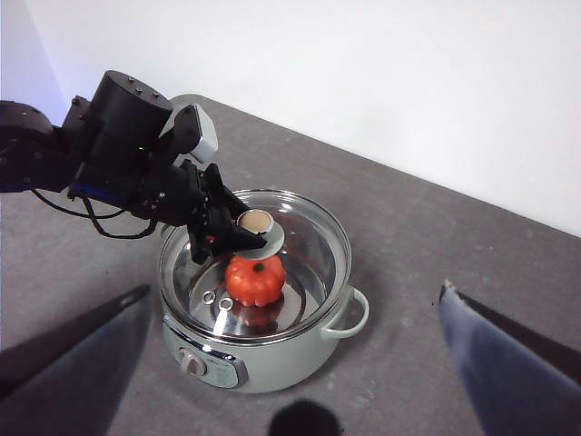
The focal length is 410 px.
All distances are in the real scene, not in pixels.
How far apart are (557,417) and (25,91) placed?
149.2 centimetres

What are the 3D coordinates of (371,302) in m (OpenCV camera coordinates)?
(0.115, 0.133, 0.638)

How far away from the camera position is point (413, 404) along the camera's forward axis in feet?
1.725

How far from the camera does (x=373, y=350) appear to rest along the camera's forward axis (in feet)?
1.901

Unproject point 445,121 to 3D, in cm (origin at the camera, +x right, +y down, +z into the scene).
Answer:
(27.6, -17.9, 76.9)

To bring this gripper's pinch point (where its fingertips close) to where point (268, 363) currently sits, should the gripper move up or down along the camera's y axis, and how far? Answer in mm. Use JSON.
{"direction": "down", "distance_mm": 138}

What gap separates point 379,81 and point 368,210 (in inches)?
9.88

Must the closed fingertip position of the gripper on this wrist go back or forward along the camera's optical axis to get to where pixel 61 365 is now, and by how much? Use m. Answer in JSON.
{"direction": "back", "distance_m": 0.050}

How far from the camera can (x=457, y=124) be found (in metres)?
0.759

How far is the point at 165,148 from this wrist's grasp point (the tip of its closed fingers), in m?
0.296

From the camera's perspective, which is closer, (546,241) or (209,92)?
(546,241)

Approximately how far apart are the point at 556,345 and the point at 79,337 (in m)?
0.107

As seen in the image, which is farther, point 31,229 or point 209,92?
point 209,92

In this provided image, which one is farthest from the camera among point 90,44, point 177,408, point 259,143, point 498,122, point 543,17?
point 90,44

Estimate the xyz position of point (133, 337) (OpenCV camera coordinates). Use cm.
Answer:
(-4.5, 3.3, 11.3)

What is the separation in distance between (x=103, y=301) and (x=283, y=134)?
54.3 cm

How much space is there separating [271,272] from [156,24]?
2.589 ft

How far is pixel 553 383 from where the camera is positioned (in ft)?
0.272

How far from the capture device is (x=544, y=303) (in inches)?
25.17

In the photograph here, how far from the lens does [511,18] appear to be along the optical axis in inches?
24.12

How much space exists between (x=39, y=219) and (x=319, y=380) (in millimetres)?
578

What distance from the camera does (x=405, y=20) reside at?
2.293 feet

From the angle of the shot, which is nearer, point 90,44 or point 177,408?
point 177,408

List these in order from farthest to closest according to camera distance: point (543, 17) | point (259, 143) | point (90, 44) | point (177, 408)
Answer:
point (90, 44), point (259, 143), point (543, 17), point (177, 408)

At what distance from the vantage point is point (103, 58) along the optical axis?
1.227 meters

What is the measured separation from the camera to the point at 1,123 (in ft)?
1.005

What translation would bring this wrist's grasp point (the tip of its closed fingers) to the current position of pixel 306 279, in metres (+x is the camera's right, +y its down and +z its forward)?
(0.013, 0.069, 0.483)
